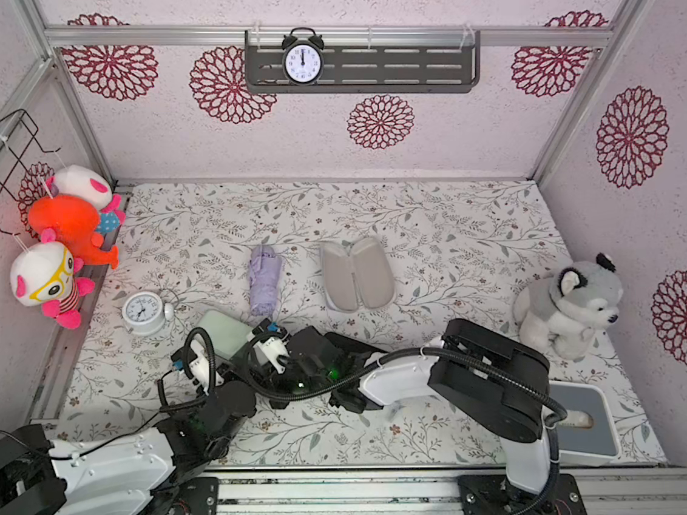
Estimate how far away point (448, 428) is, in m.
0.84
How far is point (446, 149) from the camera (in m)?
1.22
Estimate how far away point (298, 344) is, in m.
0.72
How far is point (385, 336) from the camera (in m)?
0.95
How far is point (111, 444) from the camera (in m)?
0.55
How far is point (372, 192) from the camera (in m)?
1.22
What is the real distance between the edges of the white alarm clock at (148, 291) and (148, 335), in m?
0.09
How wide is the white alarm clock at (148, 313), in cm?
10.9
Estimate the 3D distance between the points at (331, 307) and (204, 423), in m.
0.37
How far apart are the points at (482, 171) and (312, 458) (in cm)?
88.4
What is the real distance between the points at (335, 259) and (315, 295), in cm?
11.0
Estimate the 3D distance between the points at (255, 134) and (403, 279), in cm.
52.4
